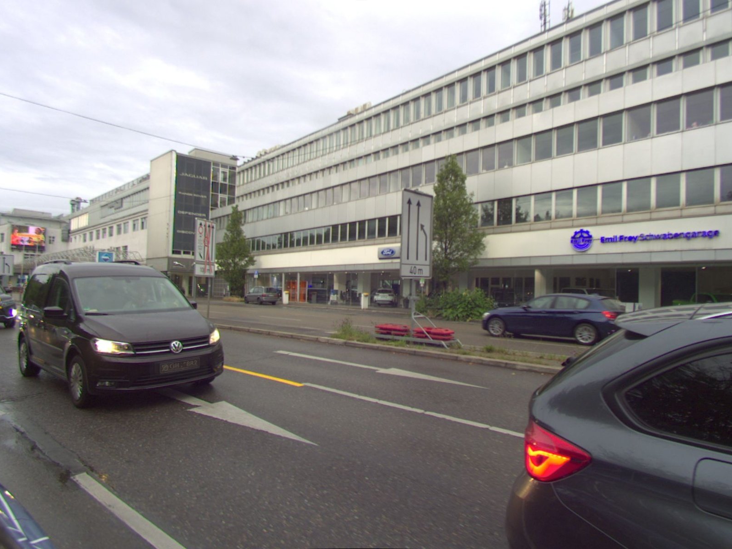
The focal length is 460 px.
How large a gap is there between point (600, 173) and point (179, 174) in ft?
175

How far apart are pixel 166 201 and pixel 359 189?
34092 millimetres

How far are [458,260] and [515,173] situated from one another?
6.40 m

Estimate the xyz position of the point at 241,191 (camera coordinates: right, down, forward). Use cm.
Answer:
(-1788, -1150, 6528)

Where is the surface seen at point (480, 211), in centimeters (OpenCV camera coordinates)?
(739, -399, 2962)

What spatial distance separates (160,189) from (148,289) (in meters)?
61.6

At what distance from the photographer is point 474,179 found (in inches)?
1171

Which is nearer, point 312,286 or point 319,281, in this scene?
point 312,286

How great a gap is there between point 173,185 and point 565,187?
169 ft

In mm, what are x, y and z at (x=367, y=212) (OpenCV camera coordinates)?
(102, -4943, 37798)

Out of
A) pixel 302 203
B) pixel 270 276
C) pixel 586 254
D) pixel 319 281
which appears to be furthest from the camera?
pixel 319 281

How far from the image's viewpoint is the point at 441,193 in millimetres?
27226

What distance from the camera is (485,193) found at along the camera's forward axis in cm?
2897

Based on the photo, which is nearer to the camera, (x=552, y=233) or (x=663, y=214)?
(x=663, y=214)

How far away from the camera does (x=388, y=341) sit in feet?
35.7

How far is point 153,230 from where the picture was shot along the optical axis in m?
63.8

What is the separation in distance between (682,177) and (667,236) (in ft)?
15.3

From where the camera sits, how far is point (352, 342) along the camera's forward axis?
417 inches

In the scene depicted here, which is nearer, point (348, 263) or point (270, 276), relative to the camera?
point (348, 263)

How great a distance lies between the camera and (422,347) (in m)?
9.80

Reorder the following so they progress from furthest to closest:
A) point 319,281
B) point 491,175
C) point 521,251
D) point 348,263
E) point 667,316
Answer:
point 319,281, point 348,263, point 491,175, point 521,251, point 667,316

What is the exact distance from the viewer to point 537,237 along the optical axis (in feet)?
85.7

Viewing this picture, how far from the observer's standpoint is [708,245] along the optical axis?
65.7 feet
